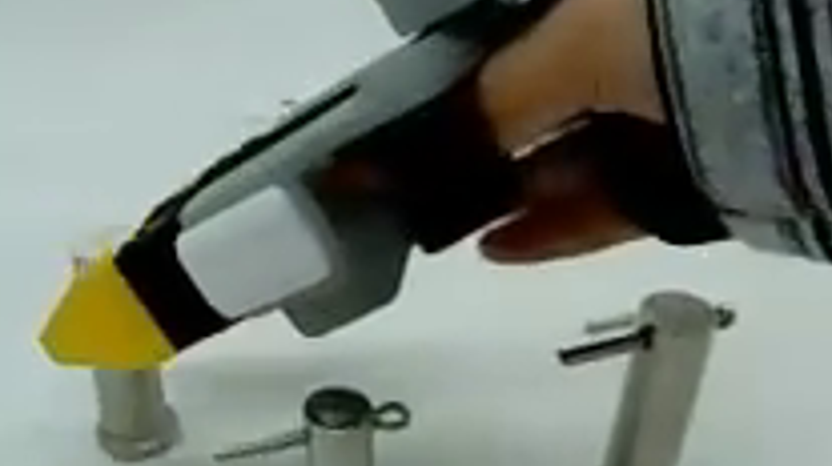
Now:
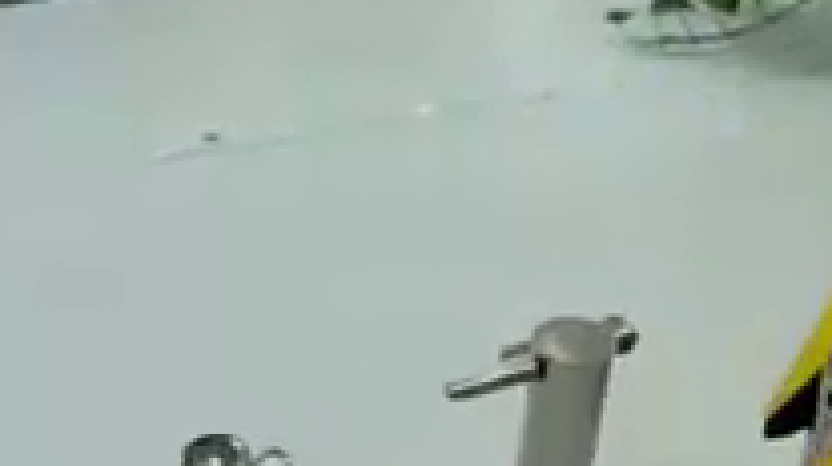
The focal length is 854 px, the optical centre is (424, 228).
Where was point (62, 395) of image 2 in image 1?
hidden
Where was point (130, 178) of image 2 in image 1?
[208, 138]
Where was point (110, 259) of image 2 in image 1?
hidden
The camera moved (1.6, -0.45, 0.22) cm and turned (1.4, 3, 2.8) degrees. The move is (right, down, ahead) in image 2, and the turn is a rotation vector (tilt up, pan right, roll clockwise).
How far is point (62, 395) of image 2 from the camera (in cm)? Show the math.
Match in image 1: hidden, so can't triangulate
Depth by eye ≈ 26.2 cm
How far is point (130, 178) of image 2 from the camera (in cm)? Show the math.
Match in image 1: (208, 138)
Lens distortion: too large to triangulate
Depth by eye ≈ 43.4 cm
